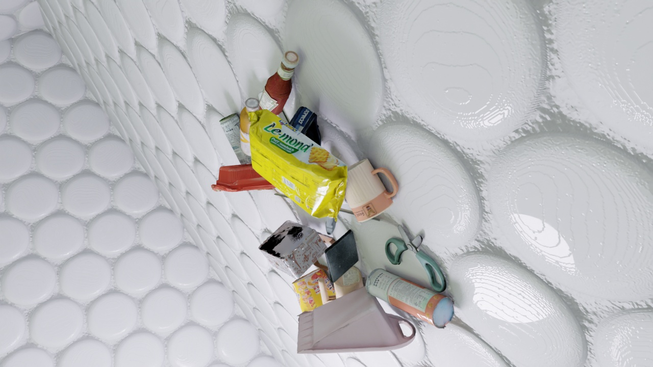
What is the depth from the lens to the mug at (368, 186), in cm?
94.7
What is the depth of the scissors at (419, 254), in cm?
101.9
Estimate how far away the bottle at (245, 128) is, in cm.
124.2
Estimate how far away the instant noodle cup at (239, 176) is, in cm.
140.5
